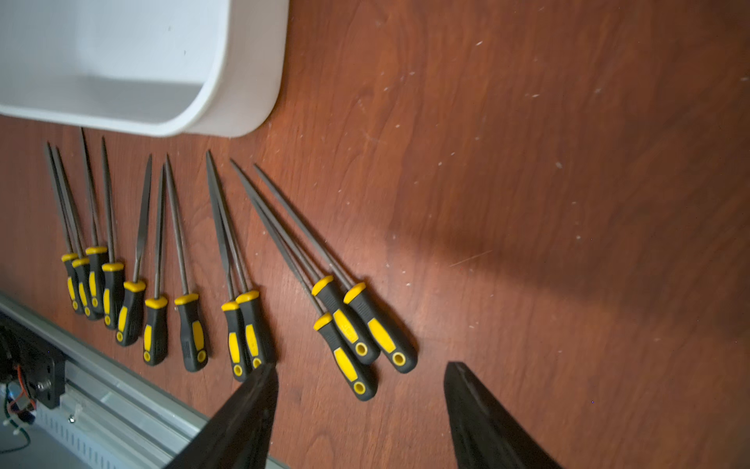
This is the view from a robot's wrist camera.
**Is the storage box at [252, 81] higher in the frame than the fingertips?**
yes

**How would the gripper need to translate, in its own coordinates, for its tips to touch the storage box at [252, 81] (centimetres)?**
6.7 to the left, 9.2 up, 11.0 forward

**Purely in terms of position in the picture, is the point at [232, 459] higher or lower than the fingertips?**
lower

